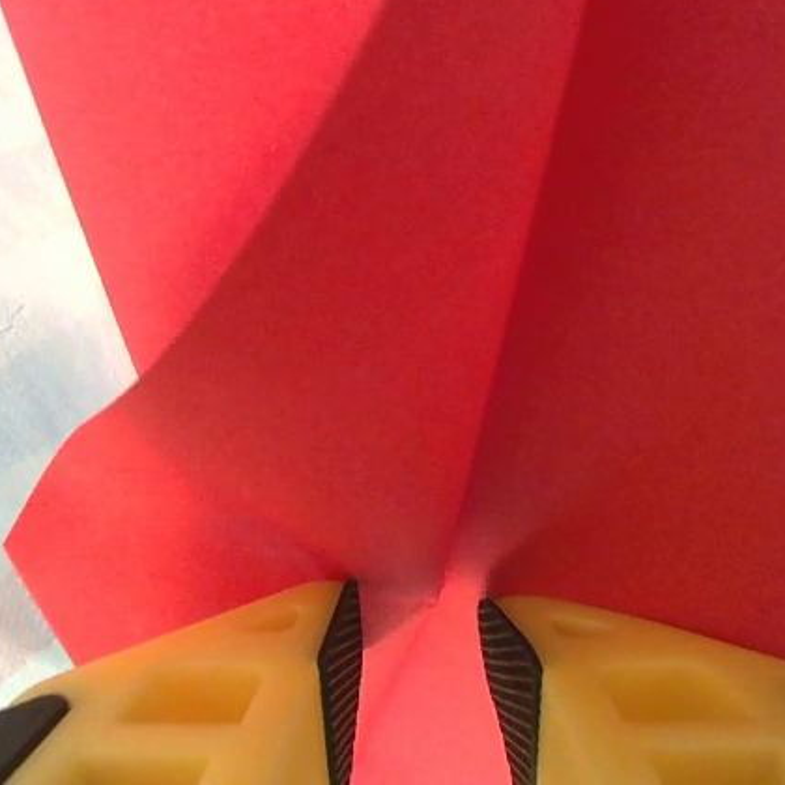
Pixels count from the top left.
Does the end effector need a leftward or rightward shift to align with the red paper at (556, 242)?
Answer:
right
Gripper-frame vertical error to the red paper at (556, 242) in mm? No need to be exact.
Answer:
52 mm up
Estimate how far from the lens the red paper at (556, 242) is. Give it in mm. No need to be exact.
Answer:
around 63 mm
